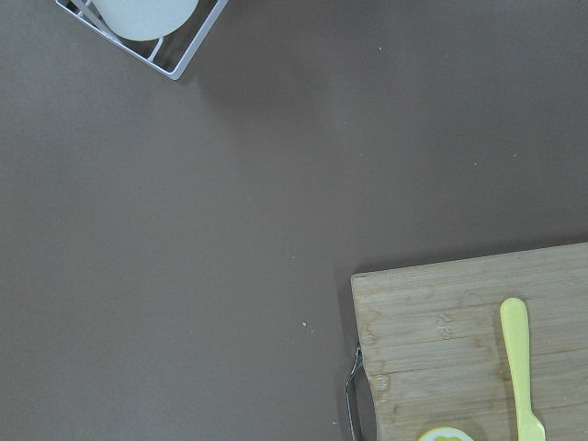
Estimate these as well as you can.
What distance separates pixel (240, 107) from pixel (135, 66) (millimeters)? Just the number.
105
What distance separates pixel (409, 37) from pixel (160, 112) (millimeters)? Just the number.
237
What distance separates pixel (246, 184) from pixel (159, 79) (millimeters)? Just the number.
127
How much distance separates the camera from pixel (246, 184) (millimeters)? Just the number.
387
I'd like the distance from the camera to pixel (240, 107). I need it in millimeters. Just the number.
391
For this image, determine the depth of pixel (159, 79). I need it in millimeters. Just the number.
395
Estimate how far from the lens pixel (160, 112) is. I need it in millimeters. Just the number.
393
